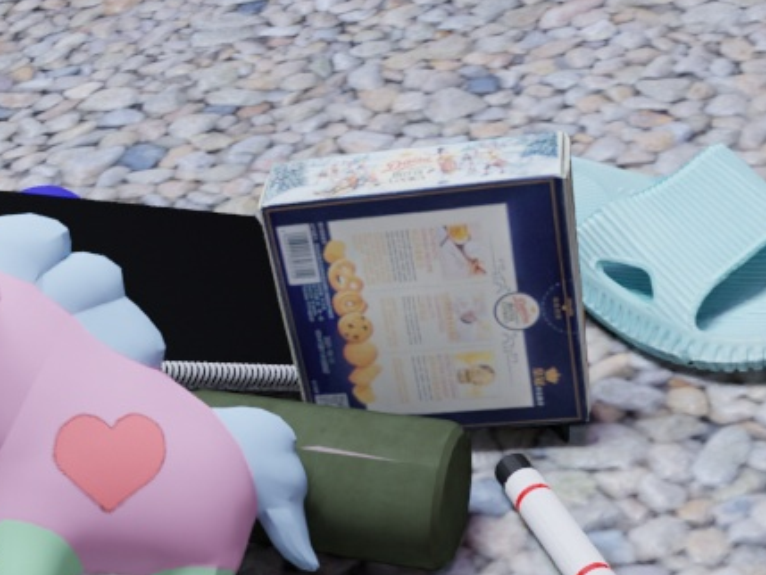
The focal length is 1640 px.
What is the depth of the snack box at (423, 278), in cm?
80.6
